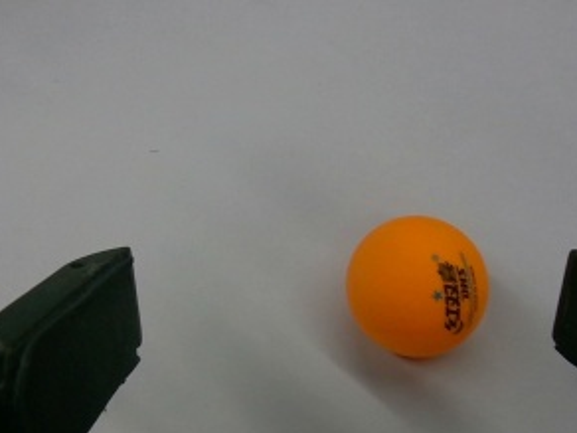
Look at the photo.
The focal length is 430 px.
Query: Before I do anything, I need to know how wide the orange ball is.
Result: 3.6 centimeters.
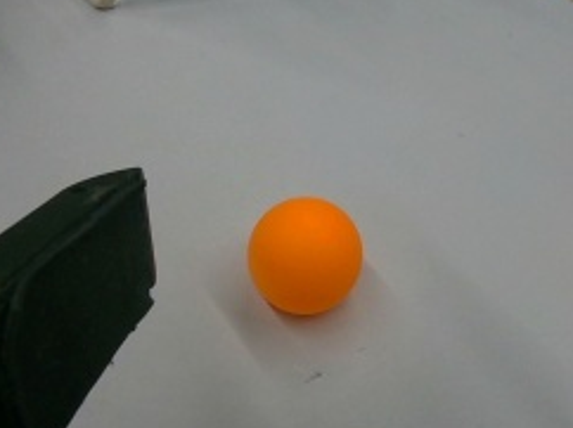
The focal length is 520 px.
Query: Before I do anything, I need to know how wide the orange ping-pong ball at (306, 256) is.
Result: 3.7 centimeters.
